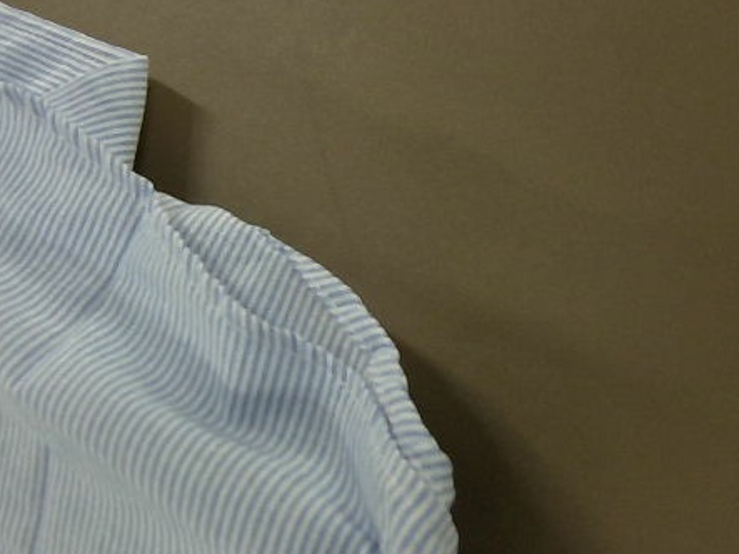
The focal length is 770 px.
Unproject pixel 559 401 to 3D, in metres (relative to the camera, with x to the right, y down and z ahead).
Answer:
(0.048, 0.032, 0.198)

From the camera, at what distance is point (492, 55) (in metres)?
0.208

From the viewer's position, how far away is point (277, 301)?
0.194 m

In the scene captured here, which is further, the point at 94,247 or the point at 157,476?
the point at 94,247

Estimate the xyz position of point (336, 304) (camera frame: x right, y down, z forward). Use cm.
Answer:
(-0.8, 0.7, 18.9)

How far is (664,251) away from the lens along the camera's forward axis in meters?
0.194

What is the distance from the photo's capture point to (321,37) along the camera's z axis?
221 millimetres

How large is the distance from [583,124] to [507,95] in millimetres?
21

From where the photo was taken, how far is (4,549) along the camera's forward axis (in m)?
0.220

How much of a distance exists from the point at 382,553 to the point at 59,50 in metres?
0.176

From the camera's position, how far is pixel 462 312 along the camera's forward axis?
0.676ft

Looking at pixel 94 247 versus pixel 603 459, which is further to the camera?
pixel 94 247

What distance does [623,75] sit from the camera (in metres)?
0.199

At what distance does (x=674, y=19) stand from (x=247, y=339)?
13.6 centimetres

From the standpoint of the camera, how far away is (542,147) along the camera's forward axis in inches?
8.01

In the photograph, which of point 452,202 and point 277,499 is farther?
point 452,202

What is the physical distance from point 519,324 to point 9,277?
145 millimetres

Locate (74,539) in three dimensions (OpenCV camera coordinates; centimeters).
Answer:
(-8.1, 7.2, 21.1)

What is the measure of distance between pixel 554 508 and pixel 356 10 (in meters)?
0.145

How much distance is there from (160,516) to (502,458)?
0.088 m

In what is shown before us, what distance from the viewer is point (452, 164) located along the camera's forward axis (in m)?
0.209
